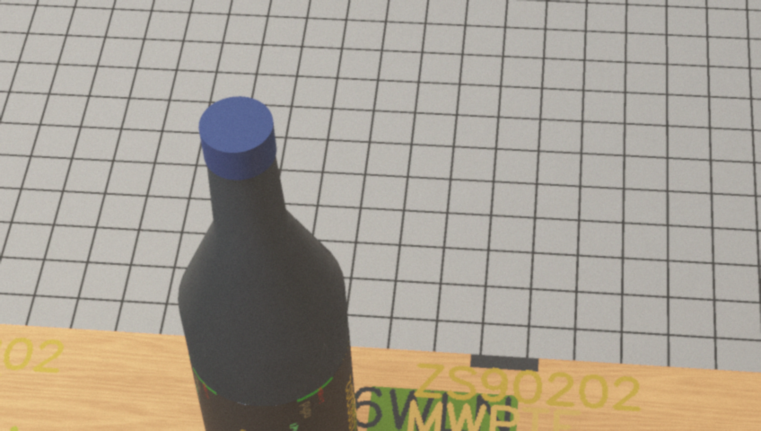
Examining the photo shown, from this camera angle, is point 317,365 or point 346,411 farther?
point 346,411

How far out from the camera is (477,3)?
2166mm

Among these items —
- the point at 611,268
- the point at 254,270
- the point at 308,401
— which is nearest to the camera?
the point at 254,270

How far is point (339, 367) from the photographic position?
790mm

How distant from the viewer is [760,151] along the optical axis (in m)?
1.999

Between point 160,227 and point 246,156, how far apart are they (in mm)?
1298

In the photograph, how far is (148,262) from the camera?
1929 millimetres

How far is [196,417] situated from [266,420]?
0.171 meters

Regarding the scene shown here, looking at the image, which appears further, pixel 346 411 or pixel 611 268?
pixel 611 268

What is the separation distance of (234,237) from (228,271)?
20mm

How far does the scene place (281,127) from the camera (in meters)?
2.047

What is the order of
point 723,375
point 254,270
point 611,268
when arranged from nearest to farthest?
1. point 254,270
2. point 723,375
3. point 611,268

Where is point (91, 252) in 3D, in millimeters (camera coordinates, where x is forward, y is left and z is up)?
(1940, 328, -42)

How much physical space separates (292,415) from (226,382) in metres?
0.038

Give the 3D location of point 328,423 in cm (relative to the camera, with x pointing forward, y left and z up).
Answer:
(81.1, 2.4, -9.9)

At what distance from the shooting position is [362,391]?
3.143 ft

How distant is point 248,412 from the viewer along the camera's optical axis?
0.784 m

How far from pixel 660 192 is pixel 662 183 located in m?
0.014

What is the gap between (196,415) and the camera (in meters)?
0.952

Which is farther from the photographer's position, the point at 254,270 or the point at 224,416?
the point at 224,416

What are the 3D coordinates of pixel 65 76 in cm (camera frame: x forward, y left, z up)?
(211.1, 38.9, 17.1)

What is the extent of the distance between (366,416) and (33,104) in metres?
1.235

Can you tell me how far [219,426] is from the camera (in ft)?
2.658
